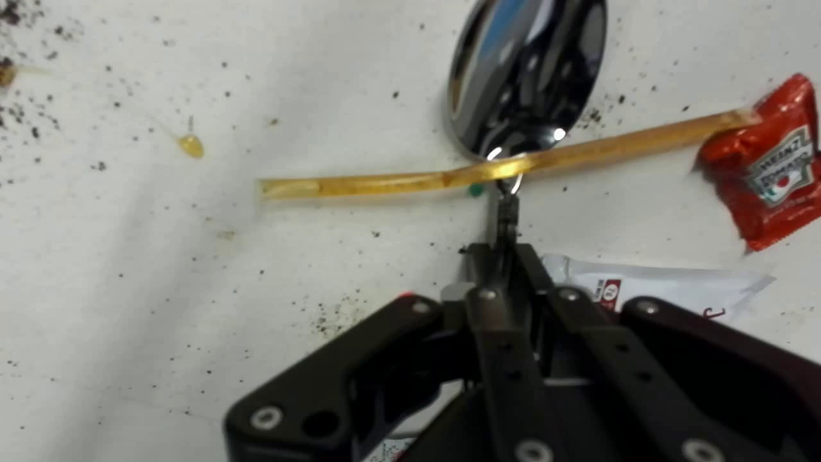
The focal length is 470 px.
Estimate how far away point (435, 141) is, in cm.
14.6
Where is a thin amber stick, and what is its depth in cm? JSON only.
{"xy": [385, 184], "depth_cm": 14.9}
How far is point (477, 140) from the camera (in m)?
0.14
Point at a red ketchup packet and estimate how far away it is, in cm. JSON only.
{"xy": [785, 170], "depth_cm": 17.1}
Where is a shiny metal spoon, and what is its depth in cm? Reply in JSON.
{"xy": [530, 81], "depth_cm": 13.1}
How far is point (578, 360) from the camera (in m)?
0.10
